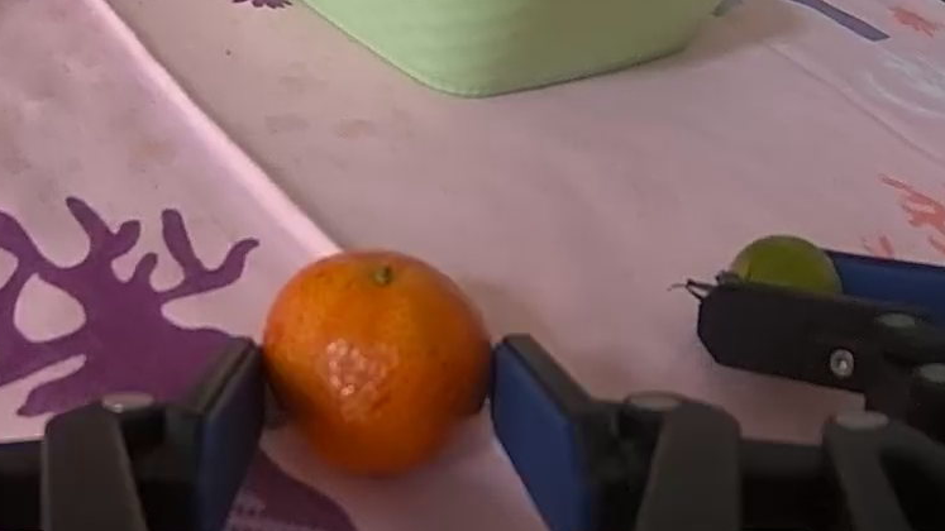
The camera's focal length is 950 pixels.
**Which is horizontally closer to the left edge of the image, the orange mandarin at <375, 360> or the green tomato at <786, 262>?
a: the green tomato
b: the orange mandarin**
b: the orange mandarin

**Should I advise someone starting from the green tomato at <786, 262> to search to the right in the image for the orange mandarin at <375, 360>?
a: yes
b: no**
b: no

